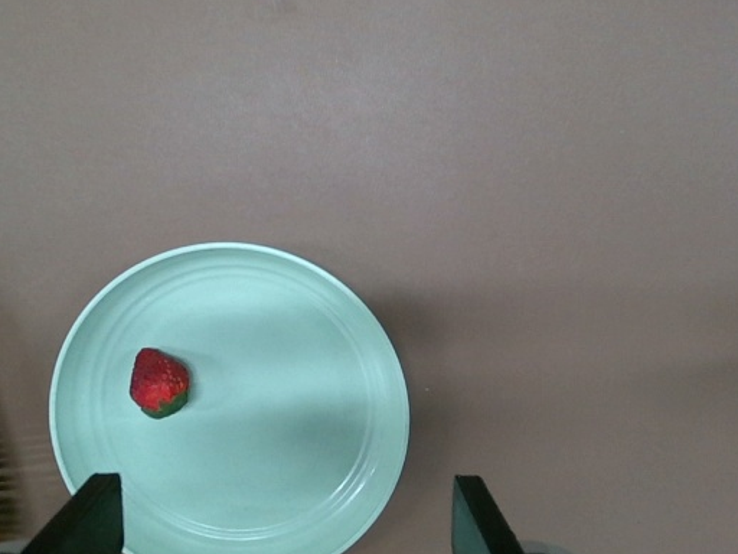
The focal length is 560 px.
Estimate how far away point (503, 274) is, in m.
0.319
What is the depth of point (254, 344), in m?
0.323
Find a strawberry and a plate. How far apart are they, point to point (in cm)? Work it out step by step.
Strawberry: pixel (157, 377), depth ≈ 30.1 cm
Plate: pixel (254, 485), depth ≈ 33.2 cm
Offset across the image ≈ 8.5 cm
Depth offset = 33.2 - 30.1 = 3.1 cm
Straight-line distance = √(offset across the image² + depth offset²) = √(8.5² + 3.1²) = 9.0 cm
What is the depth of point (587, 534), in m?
0.336
